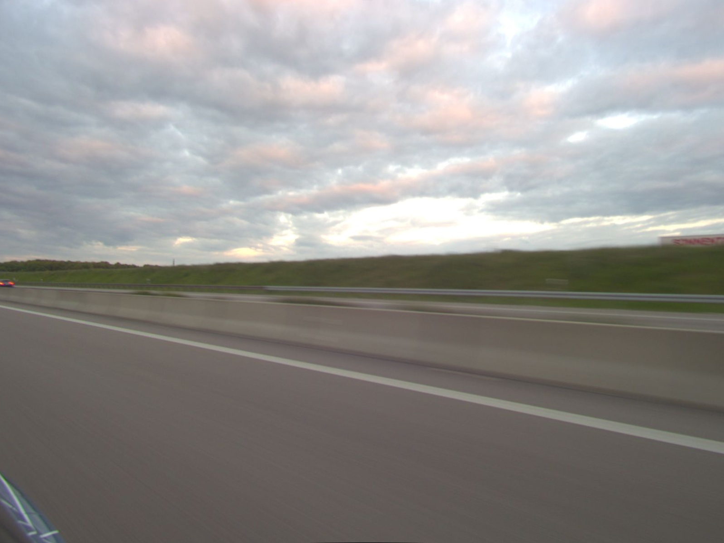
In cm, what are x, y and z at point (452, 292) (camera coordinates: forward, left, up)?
(3157, -635, -144)

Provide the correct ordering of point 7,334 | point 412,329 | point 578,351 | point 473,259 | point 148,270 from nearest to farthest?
point 578,351 → point 412,329 → point 7,334 → point 473,259 → point 148,270

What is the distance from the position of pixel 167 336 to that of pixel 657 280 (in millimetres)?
24771

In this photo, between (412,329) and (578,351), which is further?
(412,329)

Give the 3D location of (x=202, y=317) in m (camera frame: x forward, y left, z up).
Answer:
(12.18, 4.27, -1.20)

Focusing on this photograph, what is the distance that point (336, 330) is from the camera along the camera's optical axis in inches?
343

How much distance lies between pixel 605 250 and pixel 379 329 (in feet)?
86.9

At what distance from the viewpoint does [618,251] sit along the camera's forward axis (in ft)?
92.0

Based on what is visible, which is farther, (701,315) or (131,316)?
(701,315)

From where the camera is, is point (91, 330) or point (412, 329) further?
point (91, 330)

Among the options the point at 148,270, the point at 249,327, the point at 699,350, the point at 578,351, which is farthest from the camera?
the point at 148,270

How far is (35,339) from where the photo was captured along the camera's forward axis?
1147 centimetres

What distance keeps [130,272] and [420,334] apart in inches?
3290

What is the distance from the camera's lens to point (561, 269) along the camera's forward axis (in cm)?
2891

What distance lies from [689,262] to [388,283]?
20.2 meters

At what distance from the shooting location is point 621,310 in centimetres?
2226

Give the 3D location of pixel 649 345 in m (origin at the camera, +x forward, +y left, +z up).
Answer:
(5.22, -3.36, -0.84)

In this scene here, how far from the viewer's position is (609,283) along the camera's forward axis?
25877 mm

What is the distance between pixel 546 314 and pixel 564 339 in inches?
590

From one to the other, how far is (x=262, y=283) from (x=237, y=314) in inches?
1485

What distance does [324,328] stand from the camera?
894cm

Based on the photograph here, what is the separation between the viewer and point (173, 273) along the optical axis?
66.9 m

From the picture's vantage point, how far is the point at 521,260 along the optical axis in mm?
31767
